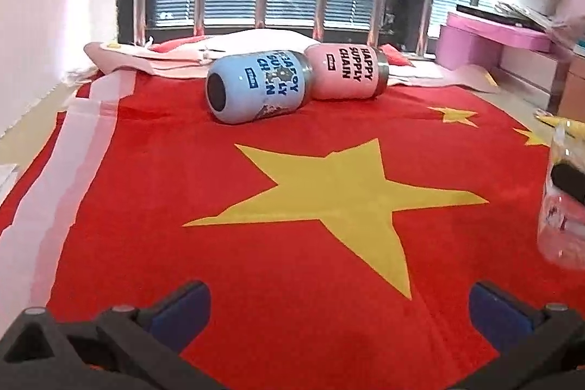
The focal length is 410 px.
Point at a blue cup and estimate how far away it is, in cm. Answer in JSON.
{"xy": [260, 85], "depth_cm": 43.3}
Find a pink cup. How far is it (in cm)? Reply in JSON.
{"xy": [344, 70], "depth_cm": 53.7}
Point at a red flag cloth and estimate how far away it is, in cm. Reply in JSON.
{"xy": [341, 234], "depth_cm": 29.4}
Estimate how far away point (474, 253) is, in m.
0.287
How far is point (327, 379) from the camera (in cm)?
18.5
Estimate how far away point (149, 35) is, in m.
0.787
